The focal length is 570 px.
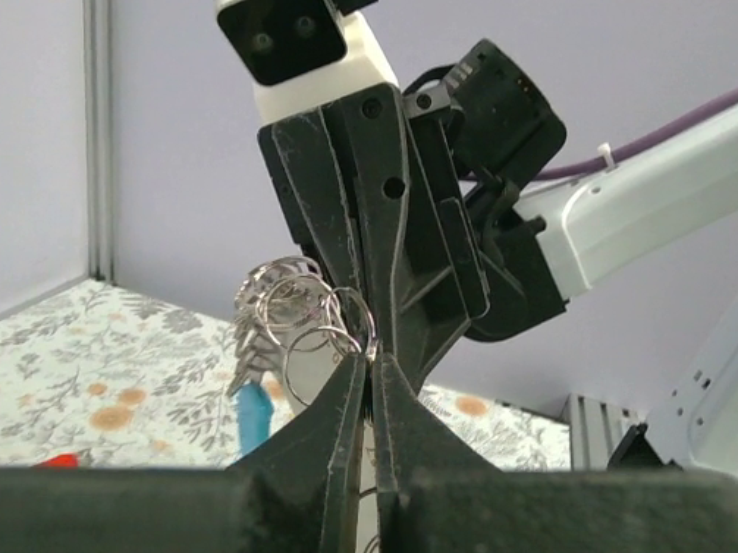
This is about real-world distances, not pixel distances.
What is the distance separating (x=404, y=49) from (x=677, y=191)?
458 millimetres

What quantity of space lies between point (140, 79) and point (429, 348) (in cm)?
74.3

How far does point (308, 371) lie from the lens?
15.6cm

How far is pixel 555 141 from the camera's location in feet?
0.999

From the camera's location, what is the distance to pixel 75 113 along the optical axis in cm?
79.8

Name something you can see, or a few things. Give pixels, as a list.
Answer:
- light-blue fob (256, 418)

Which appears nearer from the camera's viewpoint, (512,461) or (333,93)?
(333,93)

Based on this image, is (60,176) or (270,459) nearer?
(270,459)

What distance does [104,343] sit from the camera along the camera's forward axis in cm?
70.3

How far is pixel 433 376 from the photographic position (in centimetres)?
81.6

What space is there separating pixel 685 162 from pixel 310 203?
0.219 m

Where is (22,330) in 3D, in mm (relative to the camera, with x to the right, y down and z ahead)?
(-424, 67, 700)

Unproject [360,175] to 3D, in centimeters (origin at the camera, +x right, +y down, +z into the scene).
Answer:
(-0.3, -3.6, 20.8)

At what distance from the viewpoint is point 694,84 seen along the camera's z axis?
2.024 feet

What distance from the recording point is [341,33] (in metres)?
0.220

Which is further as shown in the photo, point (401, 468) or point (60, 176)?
point (60, 176)

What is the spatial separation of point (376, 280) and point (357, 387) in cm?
7.4

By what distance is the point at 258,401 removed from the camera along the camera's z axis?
16.8 centimetres
